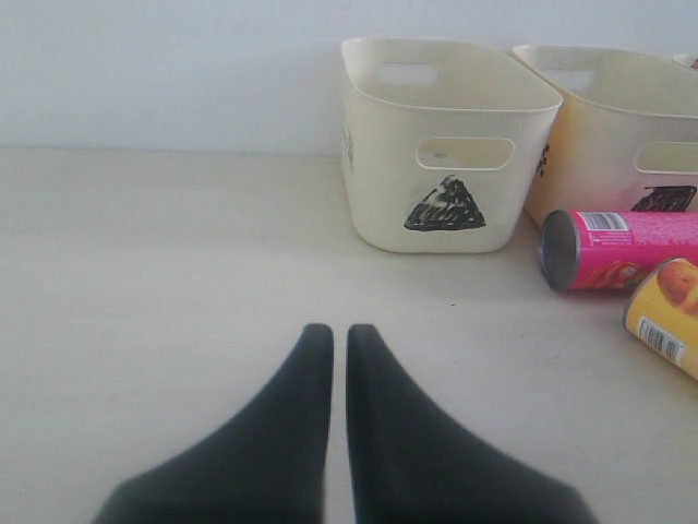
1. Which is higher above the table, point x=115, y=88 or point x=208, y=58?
Point x=208, y=58.
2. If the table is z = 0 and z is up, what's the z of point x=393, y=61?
About 12 centimeters.
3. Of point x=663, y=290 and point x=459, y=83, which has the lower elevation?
Point x=663, y=290.
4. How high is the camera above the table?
About 27 centimeters.
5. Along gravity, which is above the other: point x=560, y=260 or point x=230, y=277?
Point x=560, y=260.
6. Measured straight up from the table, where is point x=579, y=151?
About 10 centimeters.
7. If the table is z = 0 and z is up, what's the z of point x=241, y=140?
About 2 centimeters.
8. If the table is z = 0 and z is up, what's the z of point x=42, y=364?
About 0 centimeters.
